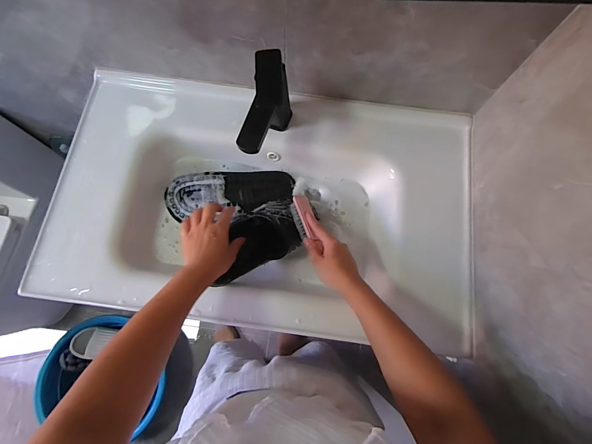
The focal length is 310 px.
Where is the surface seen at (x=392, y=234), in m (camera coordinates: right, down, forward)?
(0.191, 0.025, 0.611)

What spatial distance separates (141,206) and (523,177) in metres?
0.675

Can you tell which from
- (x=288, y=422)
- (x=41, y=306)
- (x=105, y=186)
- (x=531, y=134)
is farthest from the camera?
(x=41, y=306)

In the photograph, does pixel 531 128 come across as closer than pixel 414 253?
Yes

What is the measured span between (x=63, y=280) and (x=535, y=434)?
750mm

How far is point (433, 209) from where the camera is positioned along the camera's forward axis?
61.5cm

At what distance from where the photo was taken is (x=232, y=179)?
0.655m

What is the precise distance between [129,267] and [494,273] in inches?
25.65

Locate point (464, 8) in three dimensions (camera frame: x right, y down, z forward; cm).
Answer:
(23.5, -29.8, 43.4)

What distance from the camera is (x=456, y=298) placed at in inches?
22.10

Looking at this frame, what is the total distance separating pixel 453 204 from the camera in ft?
2.006

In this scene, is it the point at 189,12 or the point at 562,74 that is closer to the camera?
the point at 562,74

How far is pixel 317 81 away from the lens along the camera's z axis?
613 mm

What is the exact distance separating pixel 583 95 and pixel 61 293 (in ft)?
2.795

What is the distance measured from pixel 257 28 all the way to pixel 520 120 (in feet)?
1.491

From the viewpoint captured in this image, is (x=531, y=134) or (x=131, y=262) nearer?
(x=531, y=134)

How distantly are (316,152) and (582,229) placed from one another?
44.9 cm

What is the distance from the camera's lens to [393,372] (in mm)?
399

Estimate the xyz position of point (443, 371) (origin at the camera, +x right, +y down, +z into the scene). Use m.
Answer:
(0.175, 0.177, 0.369)

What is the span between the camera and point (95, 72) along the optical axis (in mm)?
664

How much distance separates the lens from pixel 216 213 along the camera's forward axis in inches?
21.79

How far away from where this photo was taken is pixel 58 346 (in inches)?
45.94

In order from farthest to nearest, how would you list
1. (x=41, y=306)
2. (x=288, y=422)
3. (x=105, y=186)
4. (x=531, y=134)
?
(x=41, y=306), (x=105, y=186), (x=531, y=134), (x=288, y=422)
